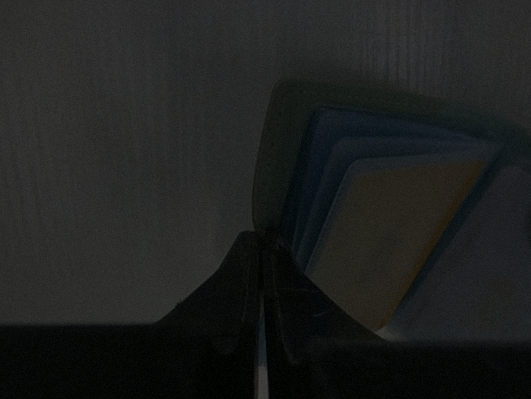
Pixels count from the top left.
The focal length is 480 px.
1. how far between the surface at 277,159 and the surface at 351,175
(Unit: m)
0.023
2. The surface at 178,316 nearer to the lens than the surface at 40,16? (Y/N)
Y
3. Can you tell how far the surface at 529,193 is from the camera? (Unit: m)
0.159
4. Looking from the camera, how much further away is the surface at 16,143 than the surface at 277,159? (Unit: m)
0.044
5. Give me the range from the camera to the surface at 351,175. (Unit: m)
0.139
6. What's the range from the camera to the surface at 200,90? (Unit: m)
0.180
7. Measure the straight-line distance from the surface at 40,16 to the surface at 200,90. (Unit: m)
0.060
